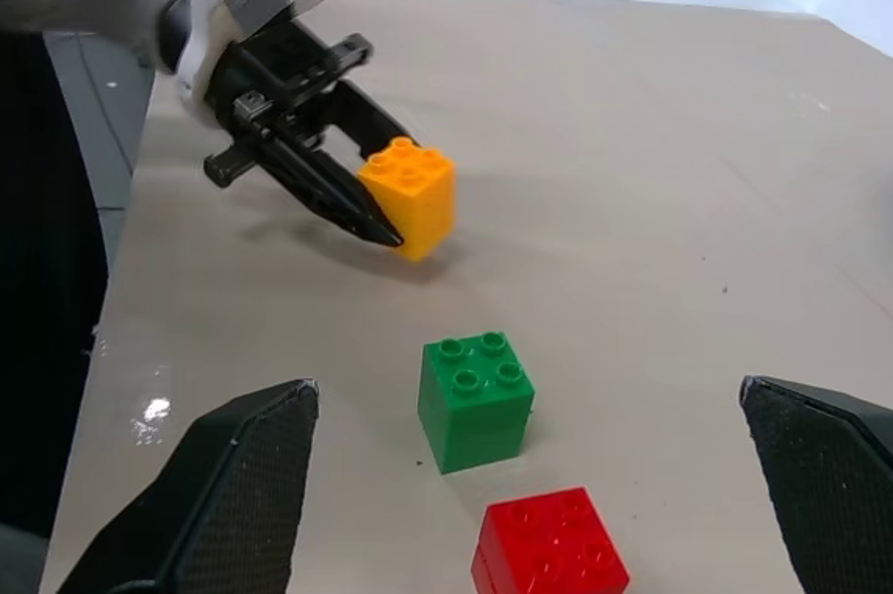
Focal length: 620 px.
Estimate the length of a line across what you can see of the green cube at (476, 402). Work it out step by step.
Actual span ≈ 4.4 cm
Endpoints: (461, 340), (491, 461)
Apparent span = √((491 − 461)² + (461 − 340)²) = 125 px
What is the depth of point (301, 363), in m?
0.240
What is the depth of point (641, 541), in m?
0.200
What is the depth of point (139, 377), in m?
0.227
